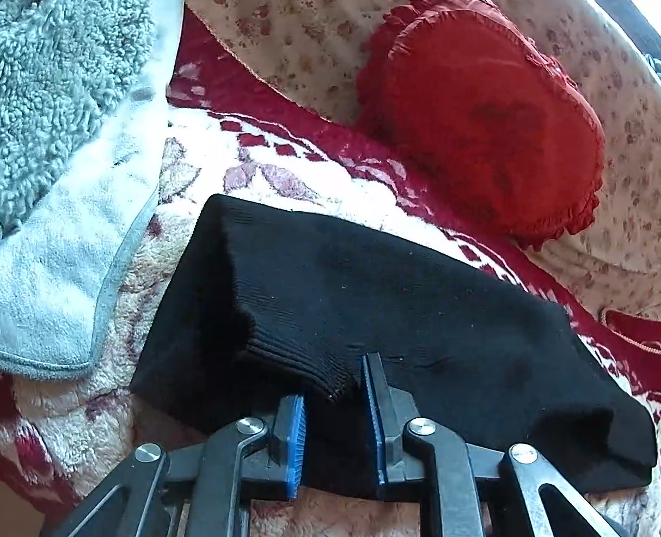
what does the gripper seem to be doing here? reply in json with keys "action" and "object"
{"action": "grasping or folding", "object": "black cloth"}

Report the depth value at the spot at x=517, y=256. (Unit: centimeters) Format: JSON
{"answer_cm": 39.5}

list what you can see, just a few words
black garment, red frilly cushion, patterned blanket, pale blue-grey fleecy cloth, floral fabric, gripper jaws

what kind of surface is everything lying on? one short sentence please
it's all on a soft, patterned blanket, maybe on a bed or sofa.

